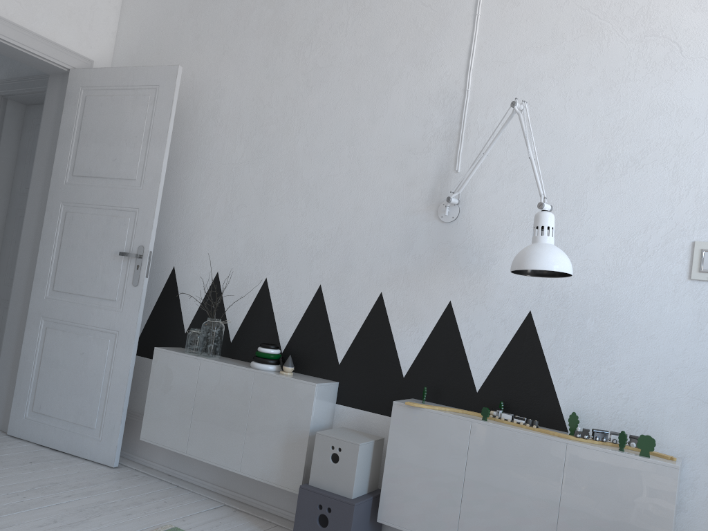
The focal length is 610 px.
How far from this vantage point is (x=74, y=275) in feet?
10.8

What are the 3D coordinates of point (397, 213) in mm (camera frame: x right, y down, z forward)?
(188, -242, 2623)

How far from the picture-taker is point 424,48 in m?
2.66

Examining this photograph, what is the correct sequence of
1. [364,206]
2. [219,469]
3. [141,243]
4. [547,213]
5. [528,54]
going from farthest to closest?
[141,243] → [219,469] → [364,206] → [528,54] → [547,213]

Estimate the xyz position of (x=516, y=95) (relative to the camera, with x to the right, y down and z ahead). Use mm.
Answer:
(640, -690, 2421)

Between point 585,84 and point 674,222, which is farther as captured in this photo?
point 585,84

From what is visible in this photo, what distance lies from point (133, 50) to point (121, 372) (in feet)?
6.28

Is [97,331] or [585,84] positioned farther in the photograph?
[97,331]

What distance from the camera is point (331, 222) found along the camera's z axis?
2791 millimetres

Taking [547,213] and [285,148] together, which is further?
[285,148]

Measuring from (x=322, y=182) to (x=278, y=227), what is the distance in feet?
1.02

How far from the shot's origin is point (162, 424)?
2.92 meters

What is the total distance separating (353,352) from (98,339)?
1.41 metres

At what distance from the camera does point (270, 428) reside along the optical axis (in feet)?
8.55

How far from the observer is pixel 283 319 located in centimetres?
286

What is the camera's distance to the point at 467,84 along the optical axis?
2527 millimetres

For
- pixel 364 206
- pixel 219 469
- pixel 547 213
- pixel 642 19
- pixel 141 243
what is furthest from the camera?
pixel 141 243

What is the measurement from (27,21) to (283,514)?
2868 millimetres

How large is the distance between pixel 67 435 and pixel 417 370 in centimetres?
193

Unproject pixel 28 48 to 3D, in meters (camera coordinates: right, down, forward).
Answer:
(-1.74, -1.18, 3.26)

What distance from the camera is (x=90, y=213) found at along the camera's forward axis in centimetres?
329

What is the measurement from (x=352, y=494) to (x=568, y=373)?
91 centimetres

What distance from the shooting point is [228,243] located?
10.1 ft
